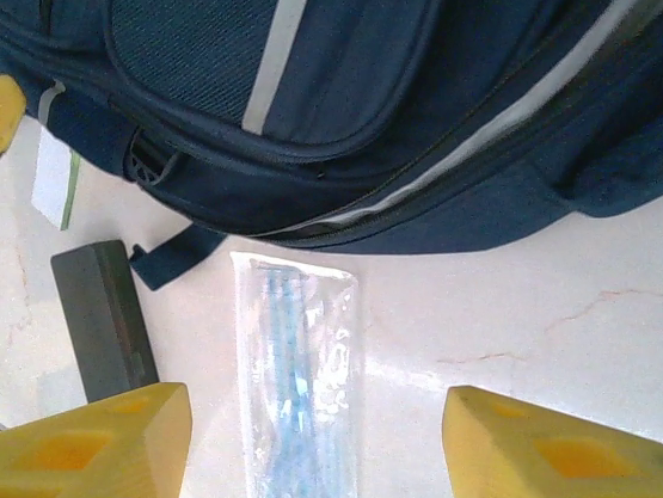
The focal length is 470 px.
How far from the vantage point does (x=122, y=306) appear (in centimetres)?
35.4

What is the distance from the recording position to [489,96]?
0.140 m

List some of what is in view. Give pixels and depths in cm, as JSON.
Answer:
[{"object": "bag", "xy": [349, 84], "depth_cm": 17.0}]

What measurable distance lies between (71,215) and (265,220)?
0.254 m

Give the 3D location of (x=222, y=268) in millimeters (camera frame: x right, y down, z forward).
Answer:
(-72, 13, 309)

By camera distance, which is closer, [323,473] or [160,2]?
[160,2]

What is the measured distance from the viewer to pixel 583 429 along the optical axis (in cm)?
7.5

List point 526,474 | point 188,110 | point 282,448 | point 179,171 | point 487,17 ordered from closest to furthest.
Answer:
1. point 526,474
2. point 487,17
3. point 188,110
4. point 179,171
5. point 282,448

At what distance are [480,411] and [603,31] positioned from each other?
10.6 centimetres

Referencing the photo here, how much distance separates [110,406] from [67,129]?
0.896 feet

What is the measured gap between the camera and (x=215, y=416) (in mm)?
339

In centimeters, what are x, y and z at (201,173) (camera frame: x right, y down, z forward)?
(-6.9, -4.0, 24.6)

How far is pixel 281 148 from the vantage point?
7.27 inches

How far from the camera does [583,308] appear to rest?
0.203m

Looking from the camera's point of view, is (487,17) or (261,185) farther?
(261,185)

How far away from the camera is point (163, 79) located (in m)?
0.209

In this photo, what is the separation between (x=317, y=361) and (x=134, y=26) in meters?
0.203

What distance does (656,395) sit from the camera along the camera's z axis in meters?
0.195
